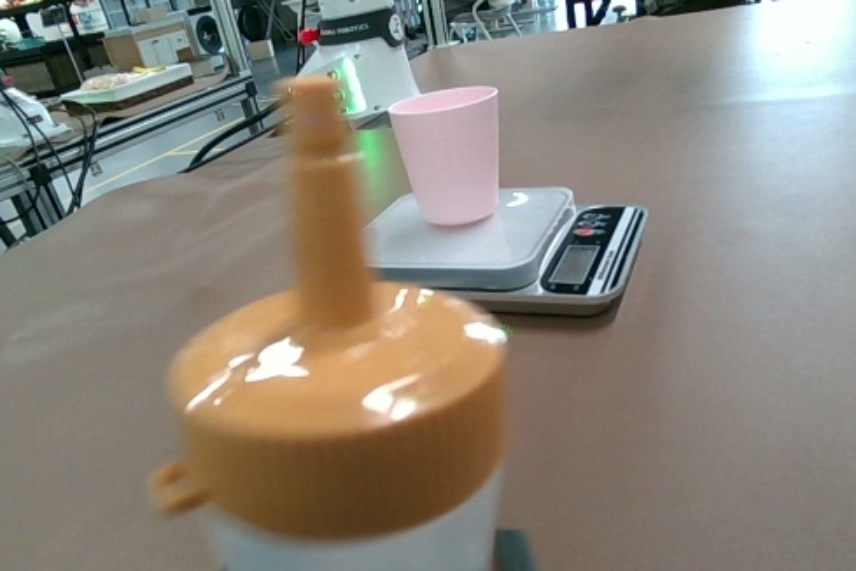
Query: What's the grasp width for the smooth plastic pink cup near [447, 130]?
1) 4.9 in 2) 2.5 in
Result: 2
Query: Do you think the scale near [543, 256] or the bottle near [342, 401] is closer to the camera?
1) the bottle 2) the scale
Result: 1
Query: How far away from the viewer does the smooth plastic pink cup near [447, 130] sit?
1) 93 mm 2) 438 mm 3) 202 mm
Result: 2
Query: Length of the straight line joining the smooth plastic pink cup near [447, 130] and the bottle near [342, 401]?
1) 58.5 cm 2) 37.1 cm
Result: 2
